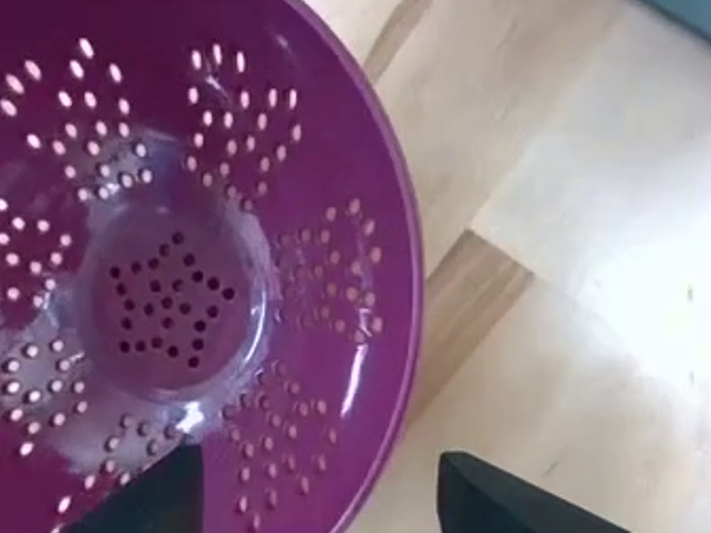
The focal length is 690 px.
Operator: How far to the side of the end effector does the colander at [92, 242] lie, in centimeters? Just the number. Count left as positive.
Robot: 5.8
Operator: How much reach is still needed along the approach axis to get level with the colander at [92, 242], in centimeters? Just the number.
Robot: 9.8
